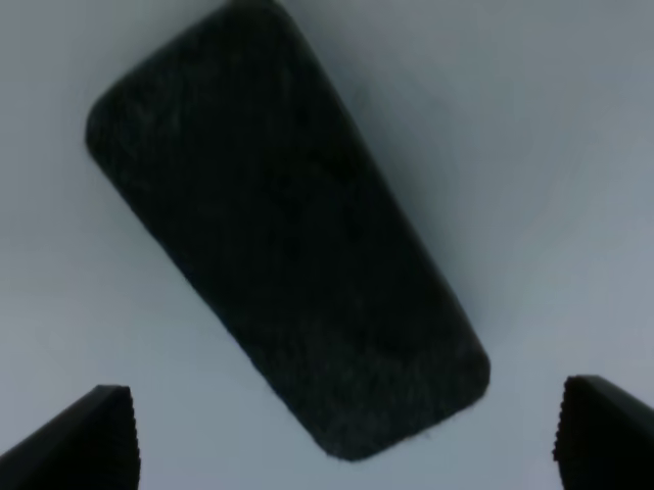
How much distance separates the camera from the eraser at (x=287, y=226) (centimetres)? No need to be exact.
14 cm

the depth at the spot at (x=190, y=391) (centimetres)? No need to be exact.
18 cm

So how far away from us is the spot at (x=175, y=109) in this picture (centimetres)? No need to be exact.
13 cm

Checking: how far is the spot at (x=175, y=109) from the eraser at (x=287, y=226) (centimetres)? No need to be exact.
3 cm

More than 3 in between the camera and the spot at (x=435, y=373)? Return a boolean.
true

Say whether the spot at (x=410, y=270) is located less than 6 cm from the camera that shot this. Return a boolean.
false

